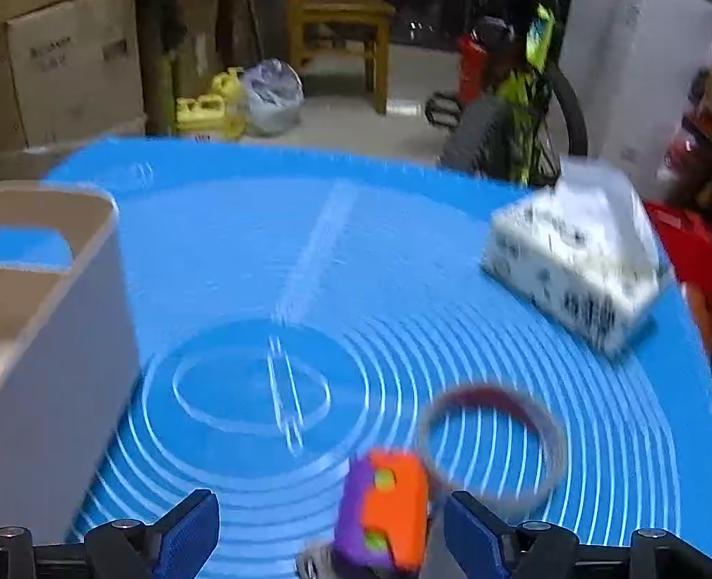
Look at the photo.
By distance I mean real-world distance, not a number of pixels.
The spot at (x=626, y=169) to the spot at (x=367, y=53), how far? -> The spot at (x=626, y=169) and the spot at (x=367, y=53) are 1166 millimeters apart.
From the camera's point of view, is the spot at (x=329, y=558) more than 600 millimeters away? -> no
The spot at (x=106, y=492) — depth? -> The z-distance from the camera to the spot at (x=106, y=492) is 253 millimeters.
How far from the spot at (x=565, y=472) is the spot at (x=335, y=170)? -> The distance separating the spot at (x=335, y=170) and the spot at (x=565, y=472) is roughly 393 millimeters.
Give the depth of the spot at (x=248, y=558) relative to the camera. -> The camera's distance to the spot at (x=248, y=558) comes out to 233 millimeters.
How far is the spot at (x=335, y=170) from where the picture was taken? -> The spot at (x=335, y=170) is at a depth of 563 millimeters.
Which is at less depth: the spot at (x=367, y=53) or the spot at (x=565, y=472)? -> Looking at the spot at (x=367, y=53) and the spot at (x=565, y=472), what sits nearer the lens is the spot at (x=565, y=472).
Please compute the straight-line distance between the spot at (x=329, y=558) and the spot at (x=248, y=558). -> Taking depth into account, the spot at (x=329, y=558) and the spot at (x=248, y=558) are 41 millimeters apart.
